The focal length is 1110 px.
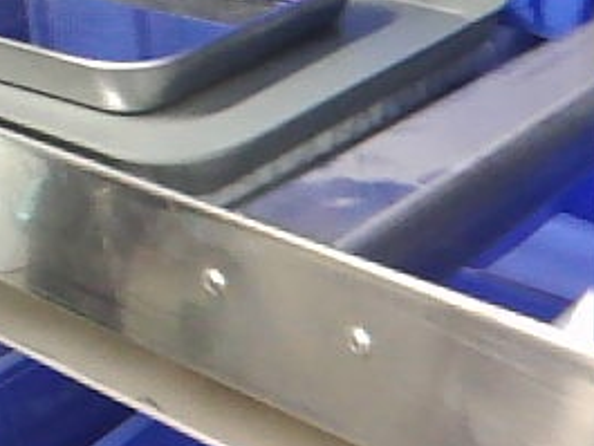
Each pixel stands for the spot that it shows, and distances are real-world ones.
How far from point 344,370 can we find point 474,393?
0.151 ft

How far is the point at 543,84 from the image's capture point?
453 millimetres

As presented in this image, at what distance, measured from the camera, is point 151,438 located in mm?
893

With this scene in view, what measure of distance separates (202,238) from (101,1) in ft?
0.972

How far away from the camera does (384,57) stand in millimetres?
475

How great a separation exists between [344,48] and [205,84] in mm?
78

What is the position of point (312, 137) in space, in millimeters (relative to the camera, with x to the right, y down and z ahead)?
(6, -32, 417)

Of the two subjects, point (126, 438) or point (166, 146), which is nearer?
point (166, 146)

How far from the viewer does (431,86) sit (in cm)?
48.0

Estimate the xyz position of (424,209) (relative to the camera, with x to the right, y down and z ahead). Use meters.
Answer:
(0.042, -0.005, 0.364)

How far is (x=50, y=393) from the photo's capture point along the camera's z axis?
947 mm

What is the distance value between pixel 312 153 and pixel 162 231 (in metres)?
0.067

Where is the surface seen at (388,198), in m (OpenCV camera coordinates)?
(0.030, -0.008, 0.362)

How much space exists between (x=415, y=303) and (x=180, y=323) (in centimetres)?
11.0

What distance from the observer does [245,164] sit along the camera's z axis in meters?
0.387

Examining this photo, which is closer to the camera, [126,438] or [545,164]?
[545,164]

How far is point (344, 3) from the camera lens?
0.521m

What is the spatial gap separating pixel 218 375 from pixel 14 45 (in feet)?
0.543

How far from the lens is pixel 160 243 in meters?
0.377

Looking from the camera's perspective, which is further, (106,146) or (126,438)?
(126,438)

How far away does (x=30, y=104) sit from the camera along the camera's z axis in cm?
44.3
